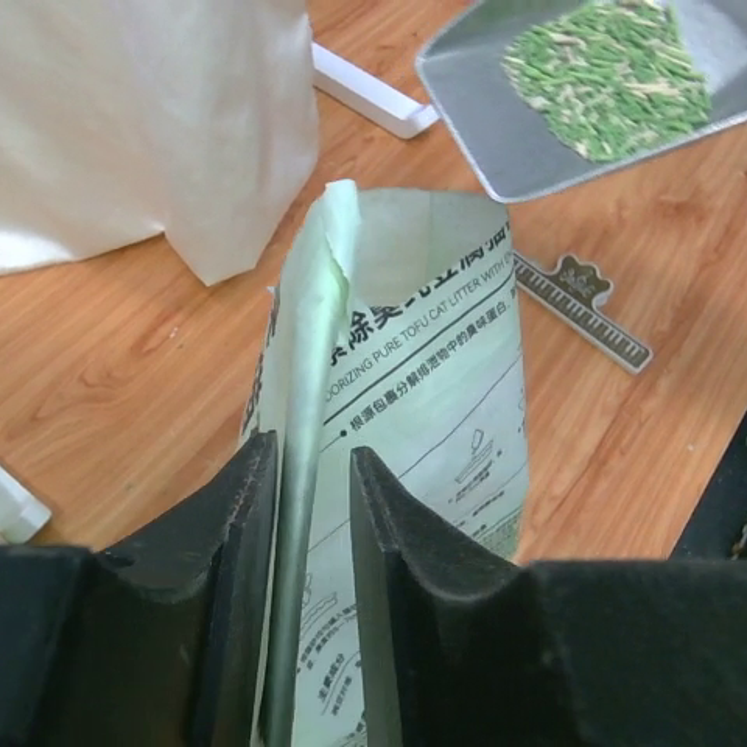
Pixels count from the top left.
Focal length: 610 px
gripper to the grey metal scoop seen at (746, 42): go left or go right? right
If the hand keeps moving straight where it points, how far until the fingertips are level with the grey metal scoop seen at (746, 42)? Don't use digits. five inches
